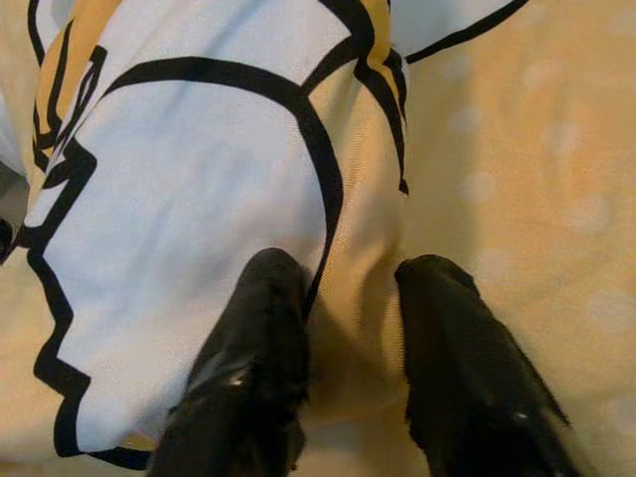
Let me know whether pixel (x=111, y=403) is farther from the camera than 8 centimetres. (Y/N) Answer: Y.
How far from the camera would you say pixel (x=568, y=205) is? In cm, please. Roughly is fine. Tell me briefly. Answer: Somewhere near 11 centimetres.
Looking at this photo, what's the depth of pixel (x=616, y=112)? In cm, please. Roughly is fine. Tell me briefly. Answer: Around 12 centimetres.
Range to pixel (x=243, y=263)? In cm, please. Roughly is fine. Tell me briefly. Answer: Approximately 10 centimetres.
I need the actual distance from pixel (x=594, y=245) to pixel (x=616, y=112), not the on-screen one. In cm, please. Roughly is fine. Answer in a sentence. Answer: It comes to 4 centimetres.
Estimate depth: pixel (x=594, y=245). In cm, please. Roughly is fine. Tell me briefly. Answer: About 11 centimetres from the camera.
